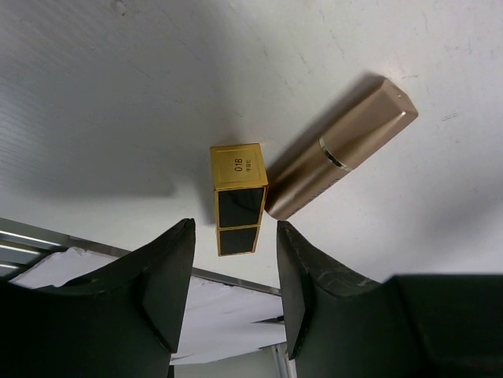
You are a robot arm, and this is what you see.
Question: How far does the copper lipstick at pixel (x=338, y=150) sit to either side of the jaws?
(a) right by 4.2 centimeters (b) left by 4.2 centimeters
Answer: a

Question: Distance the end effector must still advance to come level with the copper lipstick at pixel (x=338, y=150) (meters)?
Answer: 0.010 meters.

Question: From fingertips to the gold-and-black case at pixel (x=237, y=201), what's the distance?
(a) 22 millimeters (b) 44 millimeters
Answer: a

